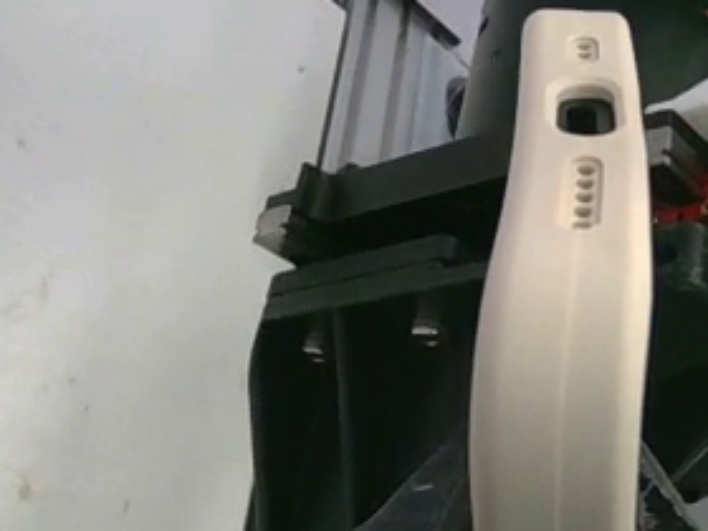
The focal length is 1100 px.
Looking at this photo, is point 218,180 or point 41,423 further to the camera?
point 218,180

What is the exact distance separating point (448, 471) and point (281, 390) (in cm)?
9.4

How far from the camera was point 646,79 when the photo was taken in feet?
0.633

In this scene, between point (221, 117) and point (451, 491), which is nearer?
point (451, 491)

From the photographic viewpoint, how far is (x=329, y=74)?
735 millimetres

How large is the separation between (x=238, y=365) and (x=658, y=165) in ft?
1.380

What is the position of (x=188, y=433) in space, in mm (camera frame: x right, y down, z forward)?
(-72, 77, 519)

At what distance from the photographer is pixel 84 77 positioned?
1.936 feet

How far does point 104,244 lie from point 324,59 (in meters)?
0.252

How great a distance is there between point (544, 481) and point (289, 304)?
13.4cm

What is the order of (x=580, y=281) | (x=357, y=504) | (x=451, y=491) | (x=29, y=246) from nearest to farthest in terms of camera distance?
1. (x=580, y=281)
2. (x=451, y=491)
3. (x=357, y=504)
4. (x=29, y=246)

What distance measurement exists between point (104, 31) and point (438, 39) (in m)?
0.309

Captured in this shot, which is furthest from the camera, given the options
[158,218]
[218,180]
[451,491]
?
[218,180]

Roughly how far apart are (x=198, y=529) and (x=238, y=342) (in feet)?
0.348

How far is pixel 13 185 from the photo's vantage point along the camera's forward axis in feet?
1.727

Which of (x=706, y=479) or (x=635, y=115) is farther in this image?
(x=706, y=479)

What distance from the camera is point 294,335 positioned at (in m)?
0.210

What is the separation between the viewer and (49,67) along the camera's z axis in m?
0.576

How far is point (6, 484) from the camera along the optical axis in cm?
45.2

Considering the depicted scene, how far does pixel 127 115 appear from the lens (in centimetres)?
59.6

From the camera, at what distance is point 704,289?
14.9cm

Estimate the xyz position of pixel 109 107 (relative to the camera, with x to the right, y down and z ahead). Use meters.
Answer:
(-0.117, -0.078, 0.589)

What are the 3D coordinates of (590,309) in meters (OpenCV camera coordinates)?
(0.018, 0.003, 0.081)
